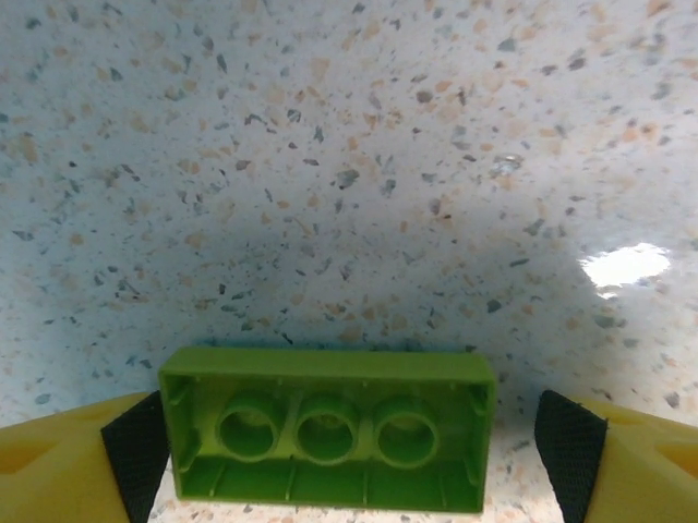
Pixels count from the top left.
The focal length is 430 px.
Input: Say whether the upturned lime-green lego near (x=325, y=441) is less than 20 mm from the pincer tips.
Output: yep
